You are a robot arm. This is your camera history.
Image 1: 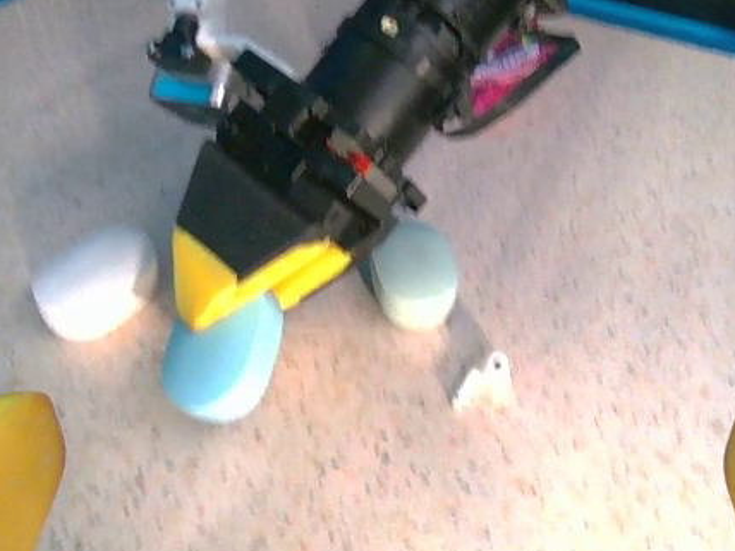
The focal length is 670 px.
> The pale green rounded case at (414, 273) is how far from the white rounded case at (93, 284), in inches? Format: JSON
{"answer_in": 5.9}
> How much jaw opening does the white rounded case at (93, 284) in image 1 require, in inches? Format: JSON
{"answer_in": 2.3}
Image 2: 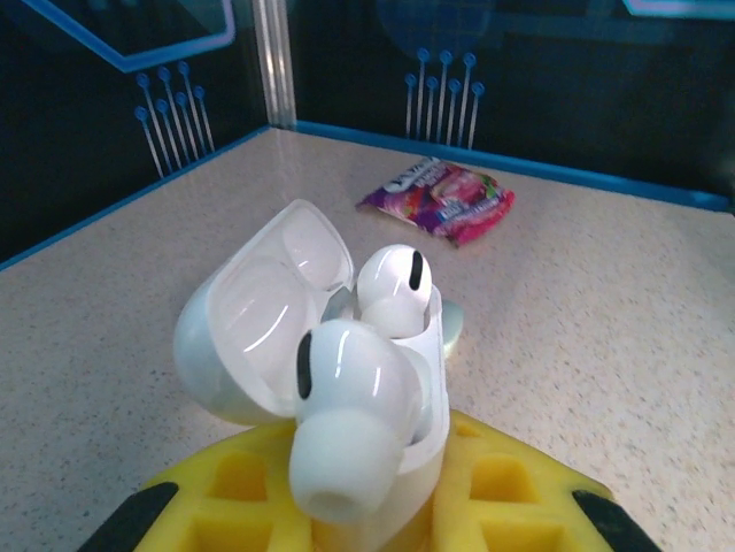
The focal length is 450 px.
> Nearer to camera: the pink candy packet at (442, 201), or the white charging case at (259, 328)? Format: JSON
{"answer": "white charging case"}
